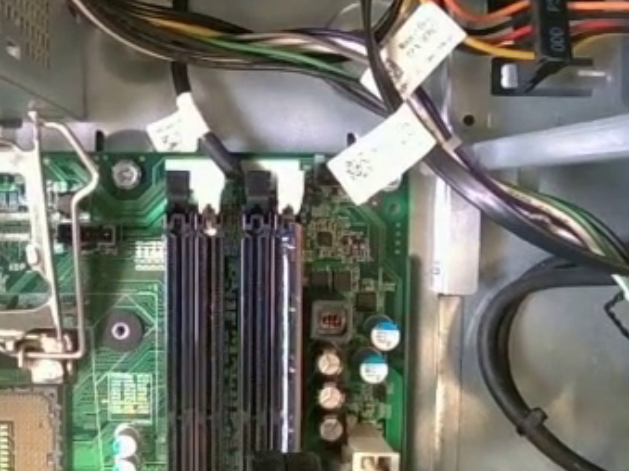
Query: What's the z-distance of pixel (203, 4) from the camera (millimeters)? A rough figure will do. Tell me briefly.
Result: The z-distance from the camera to pixel (203, 4) is 207 mm.
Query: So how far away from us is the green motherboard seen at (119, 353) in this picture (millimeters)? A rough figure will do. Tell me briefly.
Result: From the lens, the green motherboard seen at (119, 353) is about 201 mm away.
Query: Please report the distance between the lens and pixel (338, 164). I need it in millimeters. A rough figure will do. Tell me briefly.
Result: Pixel (338, 164) is at a depth of 177 mm.
